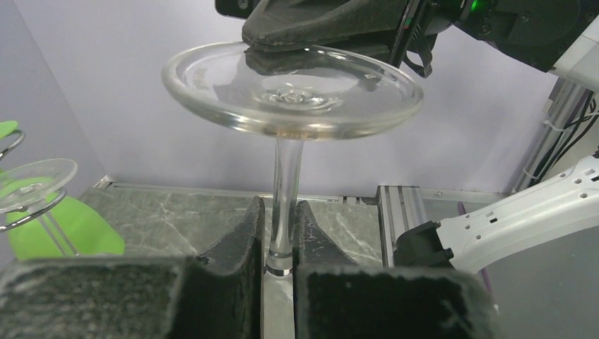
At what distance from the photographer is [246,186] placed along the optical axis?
759mm

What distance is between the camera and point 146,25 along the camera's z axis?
1.815ft

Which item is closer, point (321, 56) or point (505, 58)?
point (321, 56)

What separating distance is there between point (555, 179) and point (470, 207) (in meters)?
0.32

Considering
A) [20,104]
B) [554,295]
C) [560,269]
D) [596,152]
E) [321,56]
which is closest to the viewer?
[321,56]

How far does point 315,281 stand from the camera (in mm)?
33

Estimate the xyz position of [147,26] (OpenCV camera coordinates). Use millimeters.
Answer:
(-276, -266, 554)

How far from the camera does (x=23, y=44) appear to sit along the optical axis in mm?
580

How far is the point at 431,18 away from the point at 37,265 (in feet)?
0.78

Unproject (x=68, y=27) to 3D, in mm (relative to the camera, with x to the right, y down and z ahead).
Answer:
(-439, -274, 575)

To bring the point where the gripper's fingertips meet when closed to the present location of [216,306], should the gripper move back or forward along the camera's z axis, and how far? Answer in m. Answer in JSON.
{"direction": "back", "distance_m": 0.107}

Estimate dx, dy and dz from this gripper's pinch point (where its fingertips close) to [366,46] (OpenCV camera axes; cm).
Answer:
(3.9, -7.8, -0.1)

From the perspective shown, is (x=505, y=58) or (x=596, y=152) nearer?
(x=596, y=152)

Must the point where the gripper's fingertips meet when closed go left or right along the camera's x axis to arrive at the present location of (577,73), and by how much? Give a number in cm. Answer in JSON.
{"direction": "right", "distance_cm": 21.4}

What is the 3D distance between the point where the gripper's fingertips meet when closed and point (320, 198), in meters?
0.55

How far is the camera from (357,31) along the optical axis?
0.14 m

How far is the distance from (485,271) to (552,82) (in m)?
0.35

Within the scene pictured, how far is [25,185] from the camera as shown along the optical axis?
215mm

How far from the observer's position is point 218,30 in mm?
542

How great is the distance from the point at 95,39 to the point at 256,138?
0.36 meters

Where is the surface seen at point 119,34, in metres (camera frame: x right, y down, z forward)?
(-0.340, -0.258, 0.571)

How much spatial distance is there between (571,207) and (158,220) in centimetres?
68.0

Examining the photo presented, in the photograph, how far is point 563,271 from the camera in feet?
1.68

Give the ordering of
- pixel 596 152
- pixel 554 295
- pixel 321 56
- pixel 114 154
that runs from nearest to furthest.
pixel 321 56
pixel 596 152
pixel 554 295
pixel 114 154

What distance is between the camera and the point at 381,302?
3.2 cm

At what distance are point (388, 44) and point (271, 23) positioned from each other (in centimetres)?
6.2

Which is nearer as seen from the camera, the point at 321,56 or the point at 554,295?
the point at 321,56
